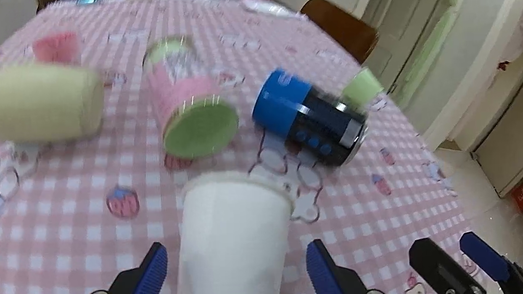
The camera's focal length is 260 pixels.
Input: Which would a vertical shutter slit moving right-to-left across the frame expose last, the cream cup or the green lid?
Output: the cream cup
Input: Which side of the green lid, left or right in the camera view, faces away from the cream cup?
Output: right
